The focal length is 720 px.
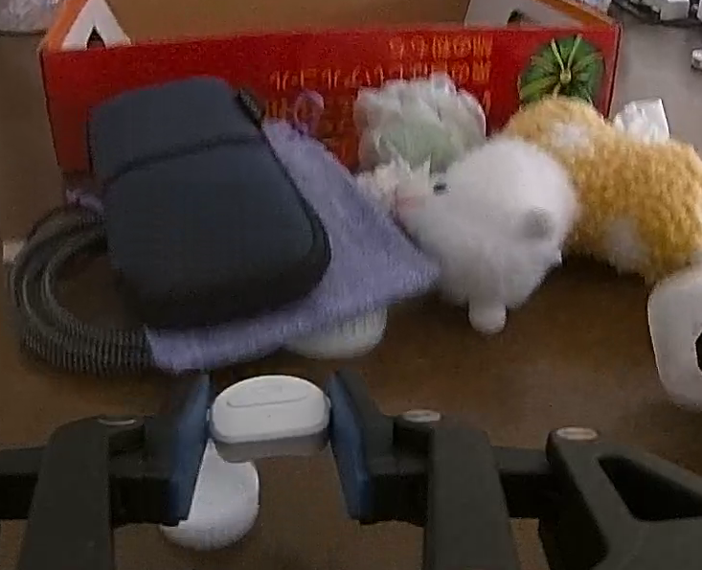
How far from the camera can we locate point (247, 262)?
0.225 meters

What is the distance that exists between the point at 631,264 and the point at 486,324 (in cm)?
7.2

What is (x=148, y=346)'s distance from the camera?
22.7cm

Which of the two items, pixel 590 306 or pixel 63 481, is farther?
pixel 590 306

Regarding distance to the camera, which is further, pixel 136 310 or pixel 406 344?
pixel 406 344

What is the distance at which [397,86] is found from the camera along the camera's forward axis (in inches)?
12.90

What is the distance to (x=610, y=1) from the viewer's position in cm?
72.4

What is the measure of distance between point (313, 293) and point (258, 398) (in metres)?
0.105

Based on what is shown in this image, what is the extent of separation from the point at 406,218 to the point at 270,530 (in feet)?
0.417

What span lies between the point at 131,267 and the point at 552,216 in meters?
0.146

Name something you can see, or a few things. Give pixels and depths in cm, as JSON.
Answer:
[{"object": "lilac knitted bag", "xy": [374, 249], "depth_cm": 25.8}, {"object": "small flat white rounded case", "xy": [270, 416], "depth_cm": 13.3}, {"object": "white round ribbed cap", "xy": [215, 505], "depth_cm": 17.6}, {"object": "yellow woolly plush", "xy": [632, 184], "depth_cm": 26.5}, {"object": "open red cardboard box", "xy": [326, 69], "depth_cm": 35.6}]

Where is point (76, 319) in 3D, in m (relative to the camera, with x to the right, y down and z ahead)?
(-0.103, 0.014, 0.256)

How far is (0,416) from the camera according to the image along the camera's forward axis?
0.703 ft

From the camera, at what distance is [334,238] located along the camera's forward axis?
262 millimetres

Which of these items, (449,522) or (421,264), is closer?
(449,522)

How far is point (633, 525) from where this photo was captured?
0.242ft

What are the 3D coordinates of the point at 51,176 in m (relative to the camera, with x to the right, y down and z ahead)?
(-0.163, -0.057, 0.362)

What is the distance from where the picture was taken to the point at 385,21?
573 millimetres
